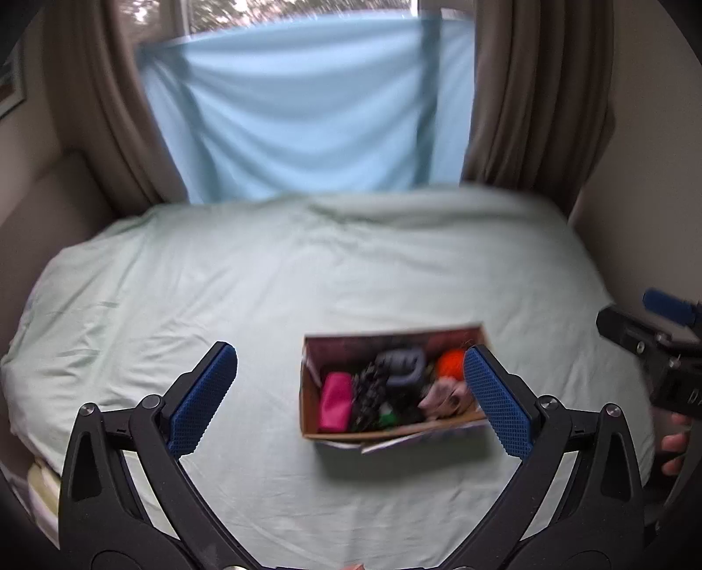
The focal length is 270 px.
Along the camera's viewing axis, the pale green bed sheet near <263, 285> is 61.1 cm out.
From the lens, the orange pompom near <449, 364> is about 40.8 cm away.
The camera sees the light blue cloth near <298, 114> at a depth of 80.8 cm.
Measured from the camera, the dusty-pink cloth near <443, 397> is 37.2 cm away.
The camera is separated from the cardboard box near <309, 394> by 38.7 cm.
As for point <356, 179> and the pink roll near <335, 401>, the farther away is point <356, 179>.
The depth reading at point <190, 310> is 56.2 cm.
